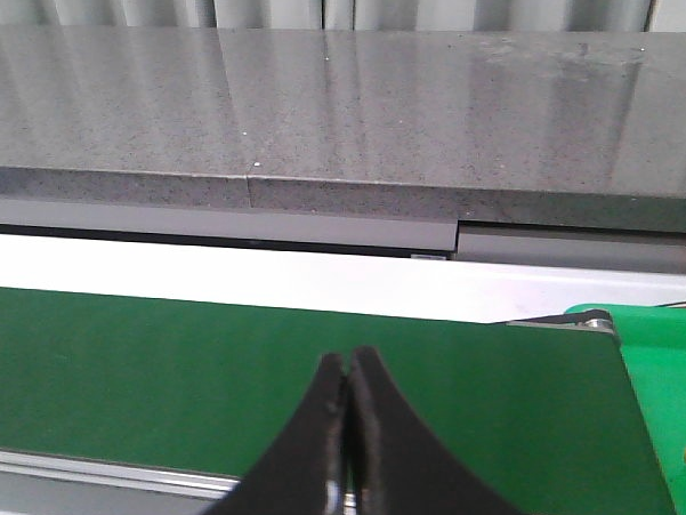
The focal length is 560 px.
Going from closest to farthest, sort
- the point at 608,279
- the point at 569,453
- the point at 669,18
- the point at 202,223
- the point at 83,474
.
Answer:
the point at 569,453 → the point at 83,474 → the point at 608,279 → the point at 202,223 → the point at 669,18

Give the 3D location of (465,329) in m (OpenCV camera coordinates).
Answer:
(0.092, 0.054, 0.420)

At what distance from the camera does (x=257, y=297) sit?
1.866ft

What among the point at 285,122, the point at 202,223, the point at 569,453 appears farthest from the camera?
the point at 285,122

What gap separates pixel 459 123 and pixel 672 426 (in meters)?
0.403

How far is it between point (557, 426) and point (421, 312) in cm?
20.4

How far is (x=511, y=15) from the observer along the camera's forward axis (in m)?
1.047

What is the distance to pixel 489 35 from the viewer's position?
102.1cm

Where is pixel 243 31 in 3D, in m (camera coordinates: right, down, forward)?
(-0.195, -0.444, 1.094)

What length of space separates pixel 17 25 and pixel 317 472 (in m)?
1.414

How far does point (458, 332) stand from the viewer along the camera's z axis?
0.418 metres

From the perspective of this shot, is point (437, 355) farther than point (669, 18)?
No

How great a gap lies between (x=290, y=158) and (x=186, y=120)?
7.29 inches

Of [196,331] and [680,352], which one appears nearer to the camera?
[196,331]

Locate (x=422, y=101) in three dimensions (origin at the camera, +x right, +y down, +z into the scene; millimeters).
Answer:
(108, -212, 752)

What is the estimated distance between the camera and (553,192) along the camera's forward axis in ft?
1.765

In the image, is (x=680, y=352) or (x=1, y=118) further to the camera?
(x=1, y=118)

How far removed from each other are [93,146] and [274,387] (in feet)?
1.383

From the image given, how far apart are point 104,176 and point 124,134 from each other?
0.093 meters

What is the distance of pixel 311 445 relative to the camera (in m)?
0.080

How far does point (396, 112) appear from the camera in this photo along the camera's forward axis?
2.359 ft

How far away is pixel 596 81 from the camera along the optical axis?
794 millimetres

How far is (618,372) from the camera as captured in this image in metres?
0.382
